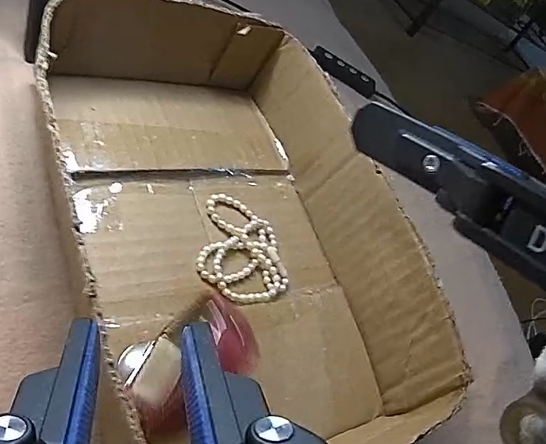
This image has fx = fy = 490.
Please report the distance between the lens and the spot at pixel <401, 99>. No need to be exact.

135 centimeters

Which lies at a shorter distance from the camera: the spot at pixel <362, 101> or the spot at pixel <522, 202>?

the spot at pixel <522, 202>

Let me know the depth of the spot at pixel <16, 46>. No need to be exact.

27 centimeters

distance camera the spot at pixel <324, 137>
No need to be exact.

31 centimeters

Tell me how far into the scene the spot at pixel <130, 435> sits, measured from the camera. No need to be exact.

13 centimeters

